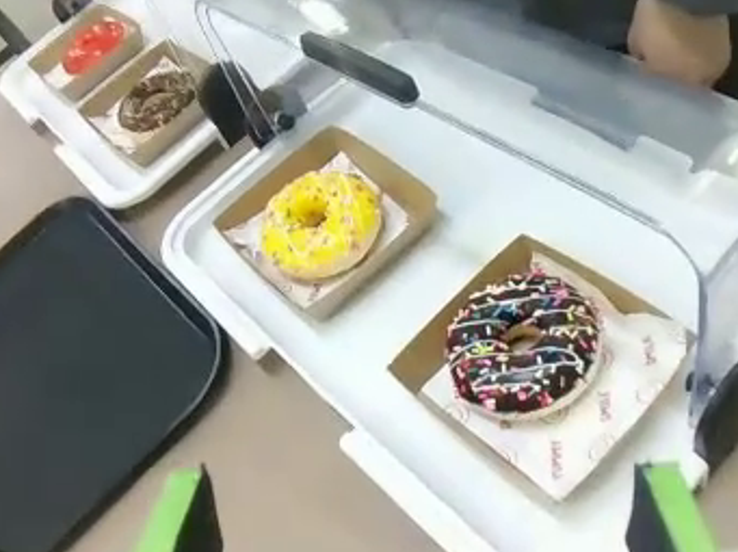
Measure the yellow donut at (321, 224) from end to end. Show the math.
True size ~ 9.0 cm
Endpoints: (278, 267), (364, 182)
Apparent size = sqrt((364 - 278)**2 + (267 - 182)**2) = 121 px
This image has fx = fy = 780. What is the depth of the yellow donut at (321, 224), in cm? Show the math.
Depth = focal length * true size / apparent size = 780 * 9.0 / 121 = 58.0 cm
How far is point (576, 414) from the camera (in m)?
0.434
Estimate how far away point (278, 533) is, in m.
0.465
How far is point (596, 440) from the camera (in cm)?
41.9
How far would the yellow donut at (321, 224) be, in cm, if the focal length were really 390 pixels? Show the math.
Depth = focal length * true size / apparent size = 390 * 9.0 / 121 = 29.0 cm
